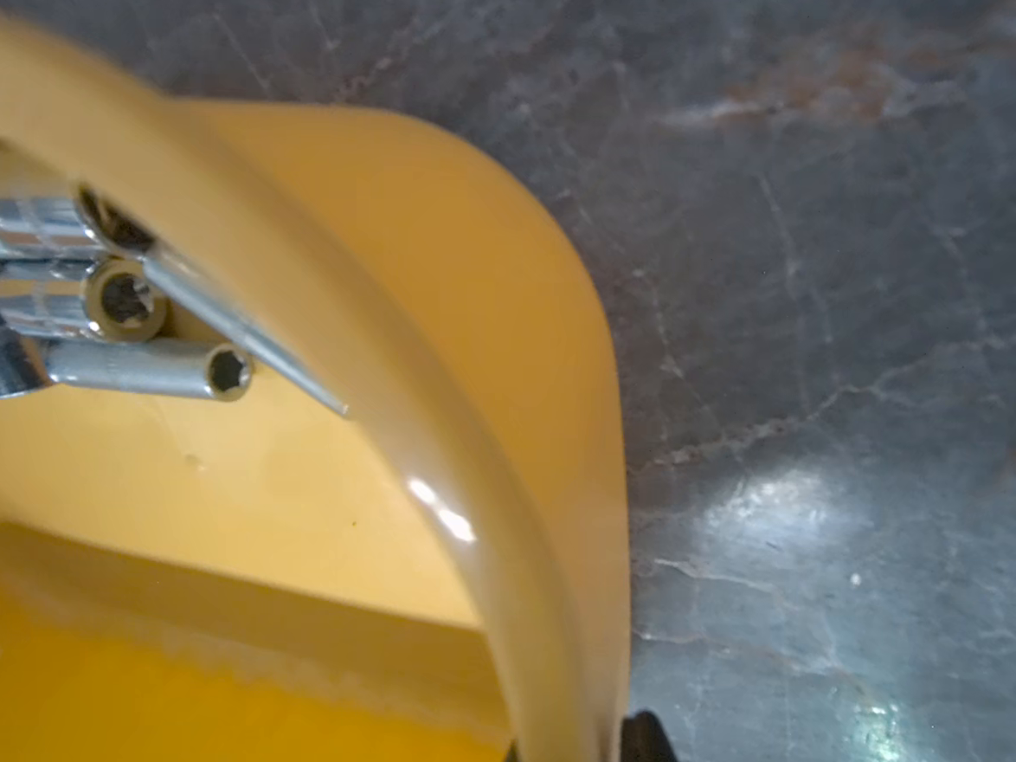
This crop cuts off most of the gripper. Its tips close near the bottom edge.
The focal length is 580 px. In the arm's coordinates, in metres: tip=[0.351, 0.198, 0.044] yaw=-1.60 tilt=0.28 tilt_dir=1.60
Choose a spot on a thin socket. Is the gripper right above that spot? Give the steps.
Thin socket: at (182, 368)
Going straight down, the gripper lands at: (639, 583)
Gap right in the picture ≈ -0.093 m
Gap up in the picture ≈ 0.041 m
Picture right, in the arm's axes = (cos(yaw), sin(yaw)) = (cos(-1.60), sin(-1.60)) = (-0.029, -1.000)
Picture up, in the arm's axes = (-sin(yaw), cos(yaw)) = (1.000, -0.029)
Move = gap right × picture right + gap up × picture up = -0.093 × (-0.029, -1.000) + 0.041 × (1.000, -0.029) = (0.044, 0.092) m
Goal = tip + move = (0.351, 0.198) + (0.044, 0.092) = (0.395, 0.290) m
Length of the move = √(0.044² + 0.092²) = 0.102 m
Lined up (within 0.02 m)? 0.102 ≥ 0.02, so no
